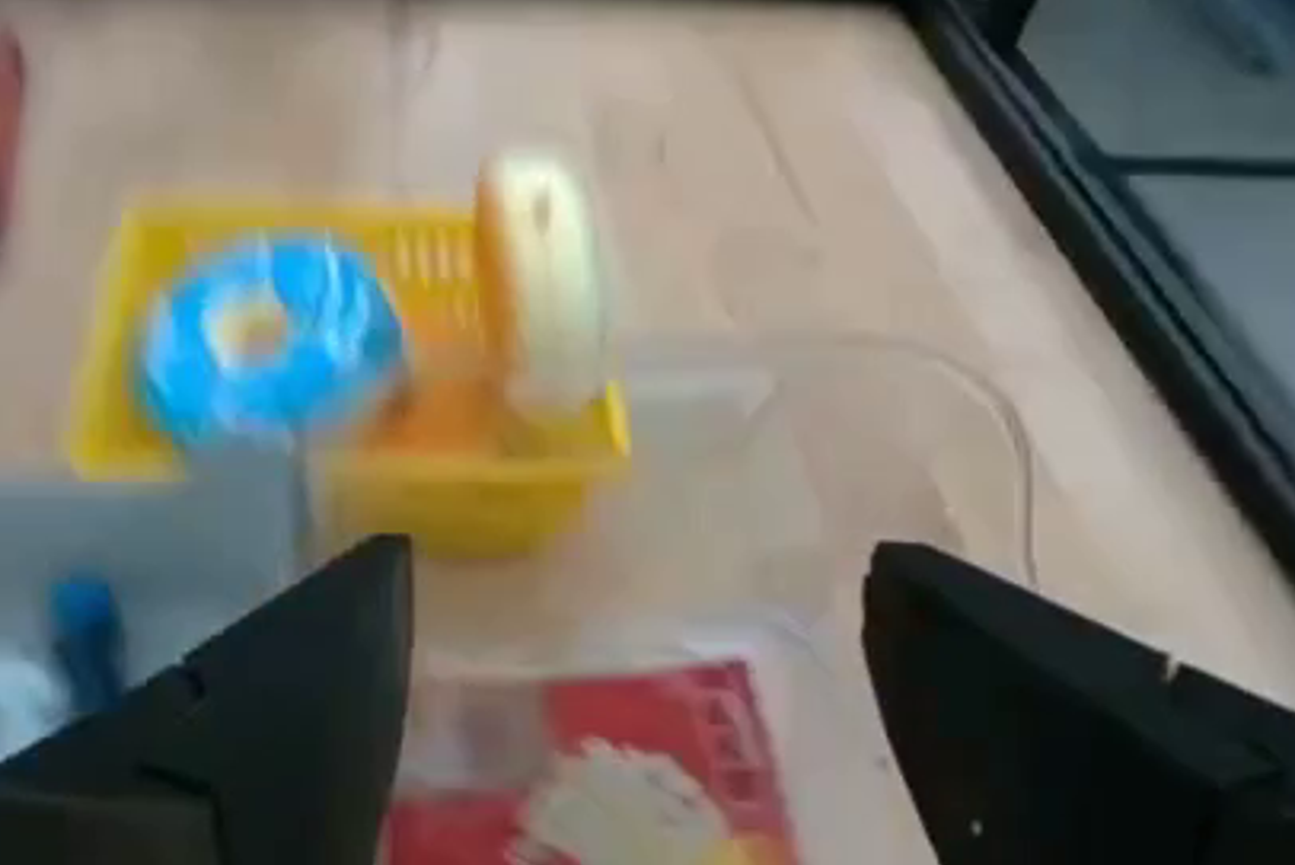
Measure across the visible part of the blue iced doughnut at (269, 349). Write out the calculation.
True size ≈ 7.4 cm
Edges: (141, 381), (386, 299)
Apparent size = √((386 - 141)² + (381 - 299)²) = 258 px
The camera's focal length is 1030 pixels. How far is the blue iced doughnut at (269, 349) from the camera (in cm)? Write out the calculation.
Distance from the camera = focal length · true size / apparent size = 1030 · 7.4 / 258 = 29.5 cm
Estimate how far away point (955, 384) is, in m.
0.397
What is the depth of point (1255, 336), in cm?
175.5
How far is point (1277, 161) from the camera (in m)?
2.131
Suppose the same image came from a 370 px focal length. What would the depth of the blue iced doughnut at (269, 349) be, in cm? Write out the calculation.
Distance from the camera = focal length · true size / apparent size = 370 · 7.4 / 258 = 10.6 cm
